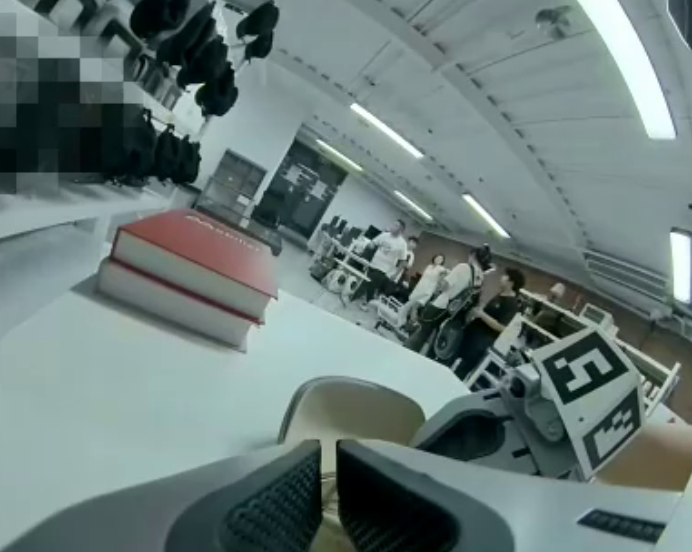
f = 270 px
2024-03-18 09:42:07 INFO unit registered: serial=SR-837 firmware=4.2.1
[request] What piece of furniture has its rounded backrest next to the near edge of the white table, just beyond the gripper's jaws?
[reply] Chair
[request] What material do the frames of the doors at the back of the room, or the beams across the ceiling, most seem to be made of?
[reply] Metal
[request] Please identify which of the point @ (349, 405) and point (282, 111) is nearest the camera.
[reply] The point @ (349, 405).
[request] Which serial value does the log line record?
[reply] The log line records the serial value SR-837.
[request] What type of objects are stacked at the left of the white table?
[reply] Books
